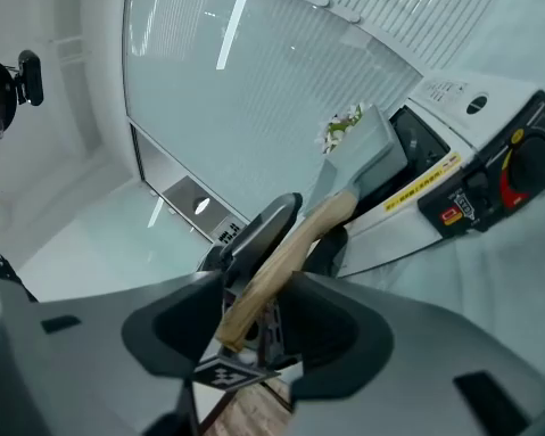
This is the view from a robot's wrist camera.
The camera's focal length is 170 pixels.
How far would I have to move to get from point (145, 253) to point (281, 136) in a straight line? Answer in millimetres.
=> approx. 1819 millimetres
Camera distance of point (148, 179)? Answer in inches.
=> approx. 74.3 inches
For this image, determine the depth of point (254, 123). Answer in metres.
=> approx. 0.651 metres
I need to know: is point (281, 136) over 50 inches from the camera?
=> no
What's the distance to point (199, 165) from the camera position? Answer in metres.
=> approx. 1.025 metres
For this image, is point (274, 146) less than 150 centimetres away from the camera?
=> yes
